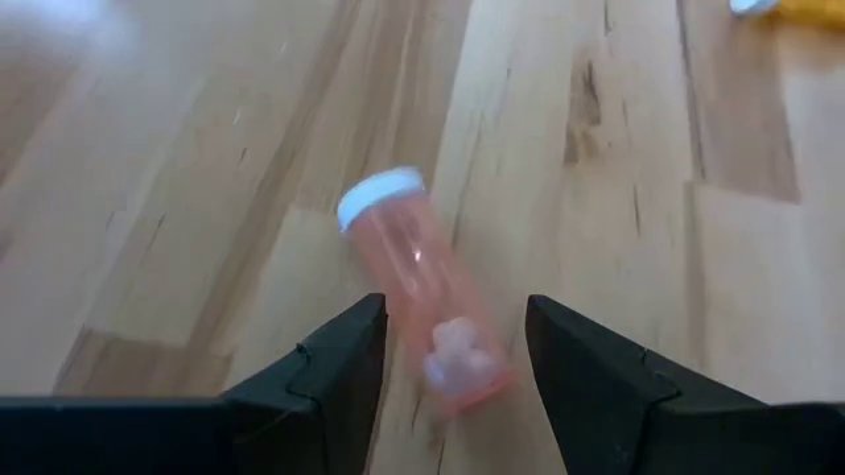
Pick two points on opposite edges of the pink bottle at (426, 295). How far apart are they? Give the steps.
True size ≈ 6.9 cm
Edge pixels: (368, 177), (479, 401)
Apparent size = √((479 − 368)² + (401 − 177)²) = 250 px
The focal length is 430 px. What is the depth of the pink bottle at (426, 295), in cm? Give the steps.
Distance = focal length × true size / apparent size = 430 × 6.9 / 250 = 11.9 cm
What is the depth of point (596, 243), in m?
0.14
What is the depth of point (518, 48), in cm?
16.7
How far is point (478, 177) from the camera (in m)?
0.14
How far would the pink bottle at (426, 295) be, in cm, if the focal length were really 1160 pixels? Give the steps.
Distance = focal length × true size / apparent size = 1160 × 6.9 / 250 = 32.0 cm
